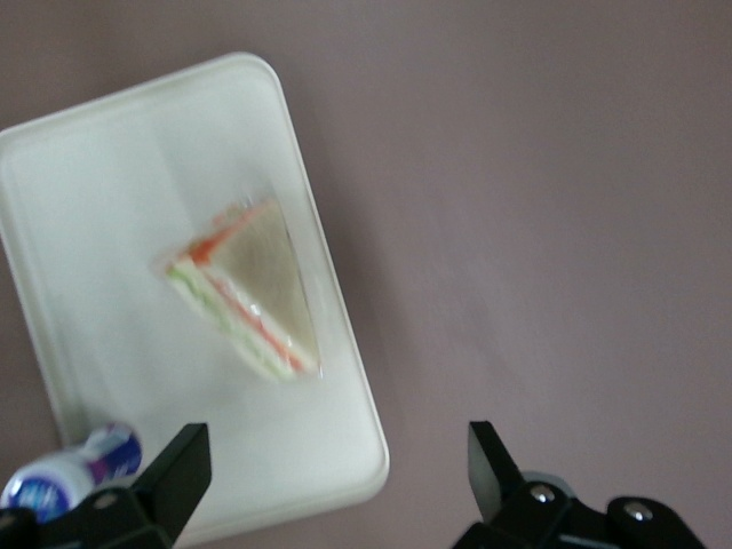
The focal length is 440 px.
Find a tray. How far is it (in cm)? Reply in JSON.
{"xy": [127, 193], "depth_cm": 37.7}
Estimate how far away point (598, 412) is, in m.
0.367
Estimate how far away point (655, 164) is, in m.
0.359
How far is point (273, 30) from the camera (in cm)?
36.8
